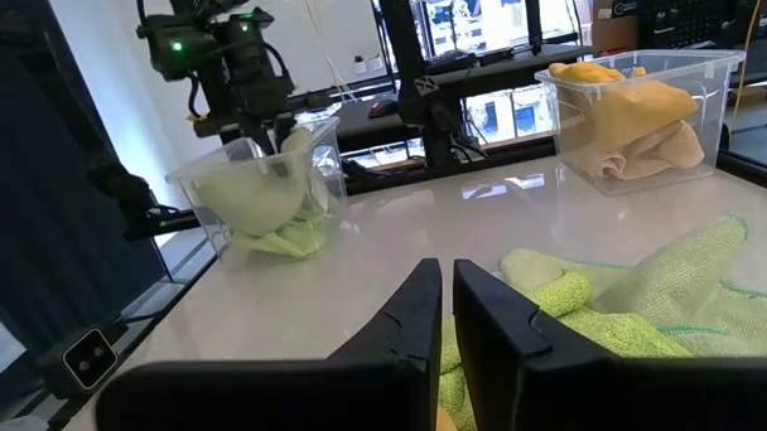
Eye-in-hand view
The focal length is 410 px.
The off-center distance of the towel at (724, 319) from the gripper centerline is 22.3 cm right.
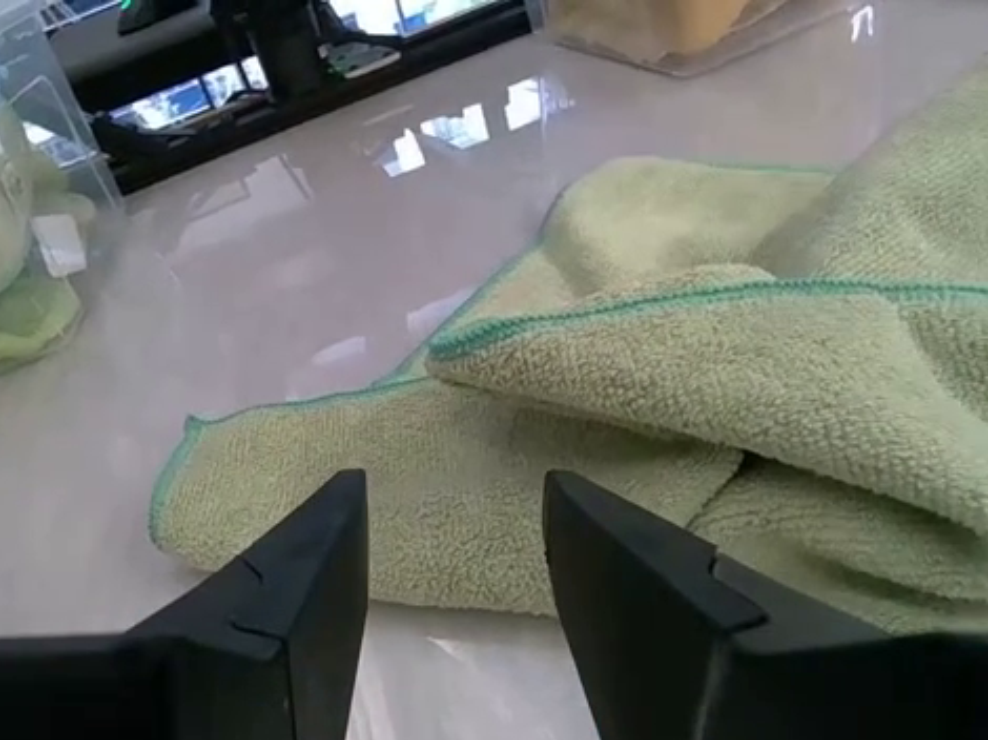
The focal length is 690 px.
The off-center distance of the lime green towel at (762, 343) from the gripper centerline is 7.1 cm right.
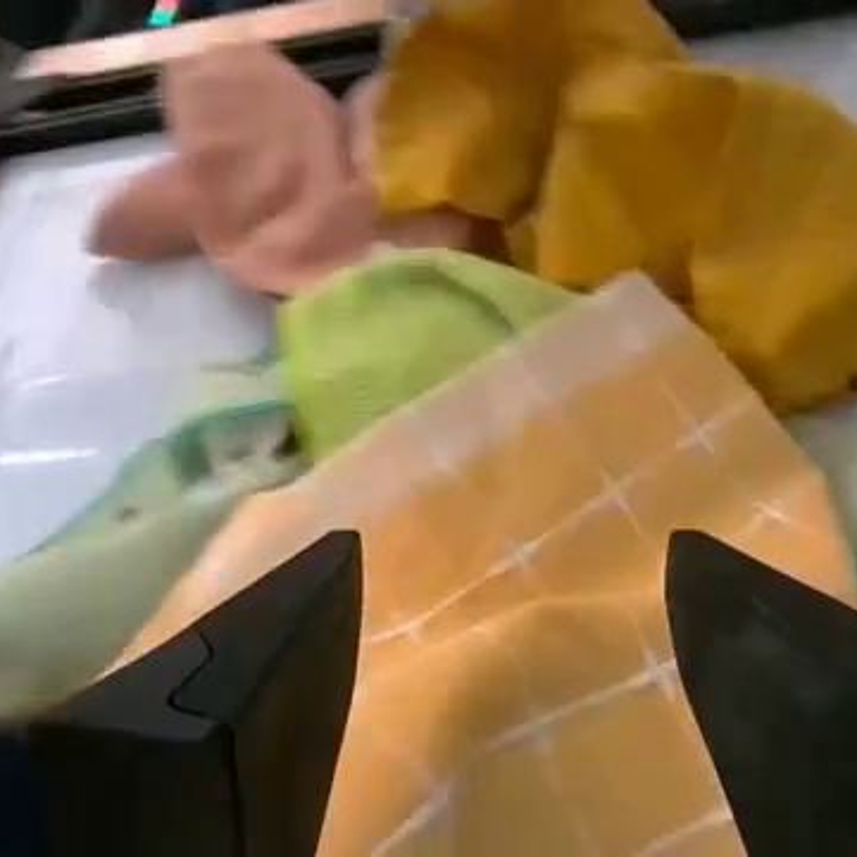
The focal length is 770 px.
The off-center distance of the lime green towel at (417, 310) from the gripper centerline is 2.3 cm left.
